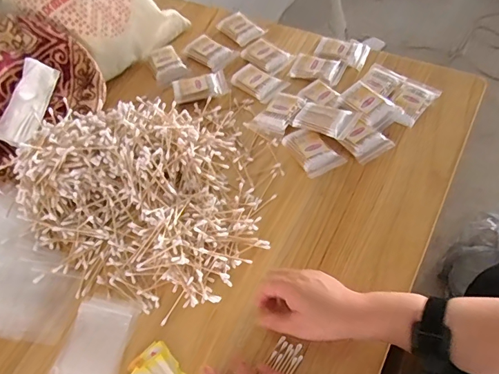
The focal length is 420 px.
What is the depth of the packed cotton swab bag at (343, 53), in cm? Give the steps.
Edges: (318, 42), (366, 59)
Actual span ≈ 9.3 cm
Span in the image = √((366 - 318)² + (59 - 42)²) = 51 px
Depth = focal length × actual span / span in the image = 420 × 9.3 / 51 = 76.6 cm
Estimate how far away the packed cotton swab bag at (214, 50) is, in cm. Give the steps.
Edges: (190, 42), (228, 64)
Actual span ≈ 8.2 cm
Span in the image = √((228 - 190)² + (64 - 42)²) = 44 px
Depth = focal length × actual span / span in the image = 420 × 8.2 / 44 = 78.3 cm
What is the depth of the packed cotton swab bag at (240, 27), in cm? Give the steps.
Edges: (216, 26), (265, 32)
Actual span ≈ 9.6 cm
Span in the image = √((265 - 216)² + (32 - 26)²) = 49 px
Depth = focal length × actual span / span in the image = 420 × 9.6 / 49 = 82.3 cm
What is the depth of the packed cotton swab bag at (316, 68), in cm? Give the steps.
Edges: (292, 63), (342, 75)
Actual span ≈ 9.0 cm
Span in the image = √((342 - 292)² + (75 - 63)²) = 51 px
Depth = focal length × actual span / span in the image = 420 × 9.0 / 51 = 74.1 cm
